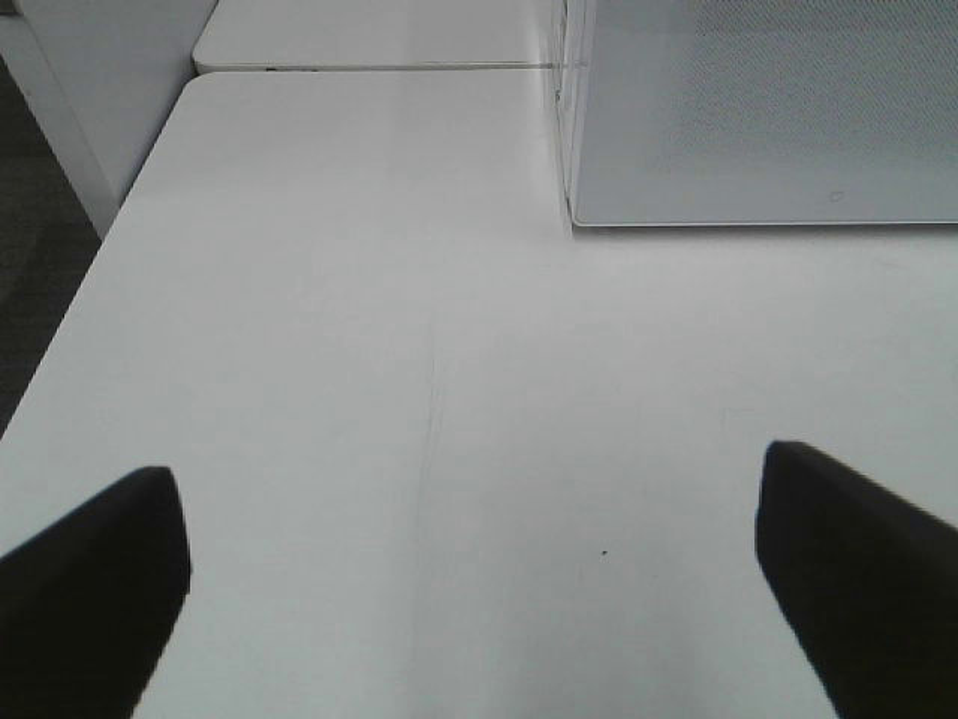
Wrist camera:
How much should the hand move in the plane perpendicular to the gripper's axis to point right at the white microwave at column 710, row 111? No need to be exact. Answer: Right: 152 mm; up: 33 mm.
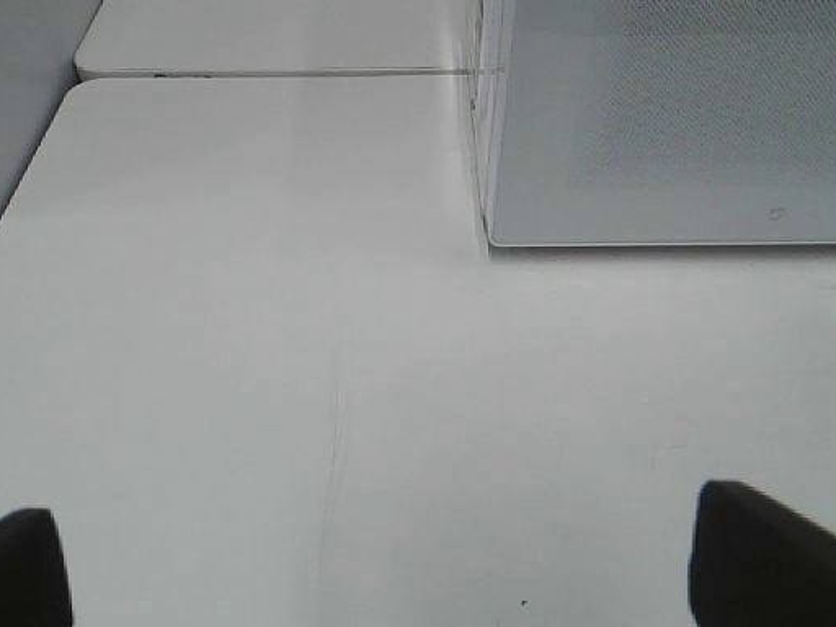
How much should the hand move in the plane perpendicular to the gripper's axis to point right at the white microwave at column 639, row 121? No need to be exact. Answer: Right: 152 mm; up: 33 mm.
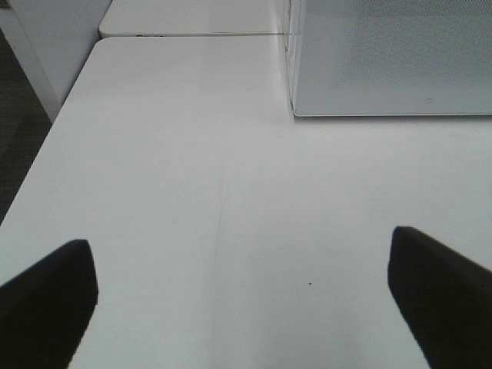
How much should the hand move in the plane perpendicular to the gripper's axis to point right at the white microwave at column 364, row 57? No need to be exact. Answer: Right: 150 mm; up: 34 mm.
